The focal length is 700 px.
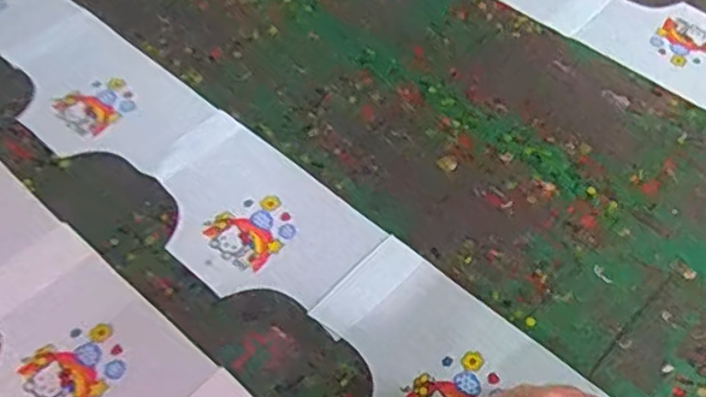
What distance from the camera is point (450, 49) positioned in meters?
0.855

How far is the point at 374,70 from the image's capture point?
0.851m

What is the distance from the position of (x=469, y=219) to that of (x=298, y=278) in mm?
176

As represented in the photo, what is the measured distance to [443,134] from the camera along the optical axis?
2.532ft

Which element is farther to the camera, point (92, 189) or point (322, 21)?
point (322, 21)

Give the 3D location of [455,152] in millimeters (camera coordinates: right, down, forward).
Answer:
(112, -50, 758)

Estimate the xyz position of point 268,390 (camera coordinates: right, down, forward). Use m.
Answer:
(-0.069, 0.165, 0.624)

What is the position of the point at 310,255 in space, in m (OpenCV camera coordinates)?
(-0.037, 0.056, 0.702)

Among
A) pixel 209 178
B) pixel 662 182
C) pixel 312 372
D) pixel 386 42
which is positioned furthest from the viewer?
pixel 386 42

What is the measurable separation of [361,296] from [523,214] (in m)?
0.184

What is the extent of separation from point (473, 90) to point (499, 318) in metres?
0.294

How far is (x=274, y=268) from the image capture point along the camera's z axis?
696mm

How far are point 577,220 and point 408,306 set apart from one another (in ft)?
0.637

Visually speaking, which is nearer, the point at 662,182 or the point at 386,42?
the point at 662,182

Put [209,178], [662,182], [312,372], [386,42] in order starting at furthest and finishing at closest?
[386,42]
[209,178]
[662,182]
[312,372]

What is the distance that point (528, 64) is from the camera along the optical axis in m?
0.817

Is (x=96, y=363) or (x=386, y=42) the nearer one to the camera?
(x=96, y=363)

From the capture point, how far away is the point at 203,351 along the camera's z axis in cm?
65.4

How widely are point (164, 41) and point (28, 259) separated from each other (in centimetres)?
31.9

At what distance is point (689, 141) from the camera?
2.387 ft

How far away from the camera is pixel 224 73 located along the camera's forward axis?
877mm

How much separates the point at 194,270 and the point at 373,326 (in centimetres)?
18.2

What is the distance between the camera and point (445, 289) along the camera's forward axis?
0.652 metres
